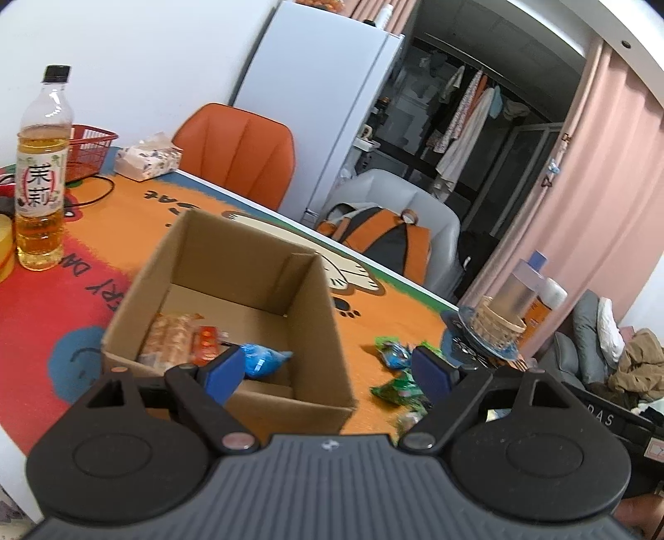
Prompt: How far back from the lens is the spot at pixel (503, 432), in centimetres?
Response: About 5.6 cm from the camera.

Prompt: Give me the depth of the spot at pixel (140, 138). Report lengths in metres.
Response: Estimated at 0.762 m.

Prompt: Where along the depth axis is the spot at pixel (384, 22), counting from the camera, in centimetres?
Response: That's 104.2 cm.

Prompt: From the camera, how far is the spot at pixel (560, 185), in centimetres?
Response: About 134.4 cm from the camera.

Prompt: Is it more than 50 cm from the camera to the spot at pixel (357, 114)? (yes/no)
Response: Yes.

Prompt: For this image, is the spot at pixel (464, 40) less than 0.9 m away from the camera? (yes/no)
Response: No.

